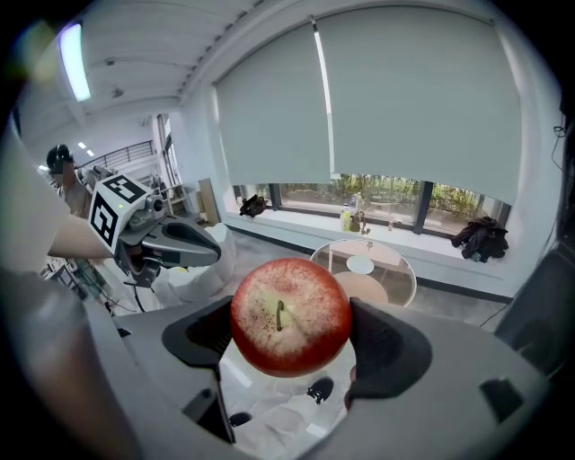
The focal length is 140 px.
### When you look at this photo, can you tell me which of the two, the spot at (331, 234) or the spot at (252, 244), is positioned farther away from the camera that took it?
the spot at (252, 244)

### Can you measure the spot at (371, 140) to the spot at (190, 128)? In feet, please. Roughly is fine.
~11ft

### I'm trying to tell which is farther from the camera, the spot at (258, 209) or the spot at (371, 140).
the spot at (258, 209)

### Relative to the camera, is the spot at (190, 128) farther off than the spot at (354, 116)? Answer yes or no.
yes

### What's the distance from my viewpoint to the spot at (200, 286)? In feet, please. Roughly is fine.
~4ft

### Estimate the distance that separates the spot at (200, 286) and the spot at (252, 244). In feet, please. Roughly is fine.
~4ft

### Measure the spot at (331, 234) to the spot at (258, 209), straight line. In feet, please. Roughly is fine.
~4ft

